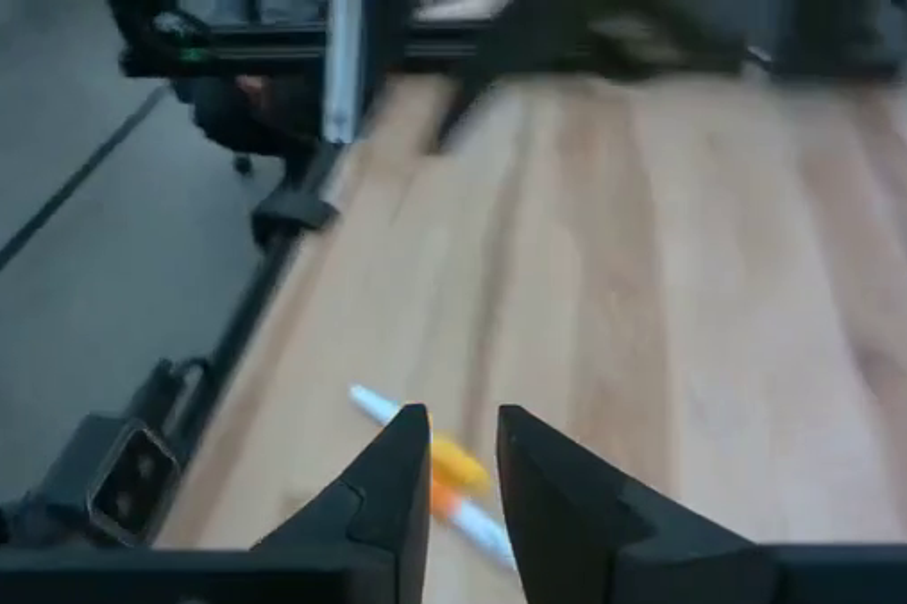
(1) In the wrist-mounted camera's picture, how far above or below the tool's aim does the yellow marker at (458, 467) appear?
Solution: About 0.100 metres down.
